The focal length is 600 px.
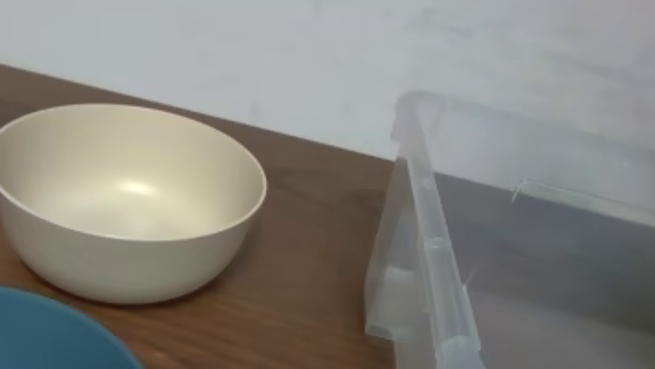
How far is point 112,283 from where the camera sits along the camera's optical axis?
315 millimetres

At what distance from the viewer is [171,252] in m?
0.32

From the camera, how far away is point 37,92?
555 mm

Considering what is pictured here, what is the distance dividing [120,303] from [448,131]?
0.23 meters

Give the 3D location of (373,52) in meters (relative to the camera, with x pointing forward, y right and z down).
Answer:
(0.574, 0.042, -0.123)

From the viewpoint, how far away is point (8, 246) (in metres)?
0.36

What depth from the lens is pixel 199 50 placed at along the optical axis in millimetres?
579

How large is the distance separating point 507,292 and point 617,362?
0.08 metres

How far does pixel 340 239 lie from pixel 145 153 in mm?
162

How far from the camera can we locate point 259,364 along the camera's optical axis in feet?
1.08

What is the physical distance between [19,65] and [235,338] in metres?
0.42

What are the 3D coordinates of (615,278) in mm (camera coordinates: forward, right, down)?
(441, 206, 68)

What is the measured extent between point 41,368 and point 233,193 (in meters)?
0.18

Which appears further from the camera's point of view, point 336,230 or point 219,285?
point 336,230

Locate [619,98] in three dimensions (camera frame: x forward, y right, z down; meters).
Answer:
(0.585, 0.271, -0.079)

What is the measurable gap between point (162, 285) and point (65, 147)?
0.463 ft

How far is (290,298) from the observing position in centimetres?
38.7

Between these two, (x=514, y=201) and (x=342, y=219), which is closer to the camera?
(x=514, y=201)

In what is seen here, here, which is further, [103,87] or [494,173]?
[103,87]

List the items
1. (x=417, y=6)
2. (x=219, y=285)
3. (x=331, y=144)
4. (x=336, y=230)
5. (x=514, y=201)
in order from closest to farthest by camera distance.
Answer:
(x=219, y=285) < (x=514, y=201) < (x=336, y=230) < (x=417, y=6) < (x=331, y=144)

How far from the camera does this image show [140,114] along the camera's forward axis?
426 mm

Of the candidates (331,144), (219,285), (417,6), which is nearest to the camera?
(219,285)

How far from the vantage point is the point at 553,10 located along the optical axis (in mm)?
553
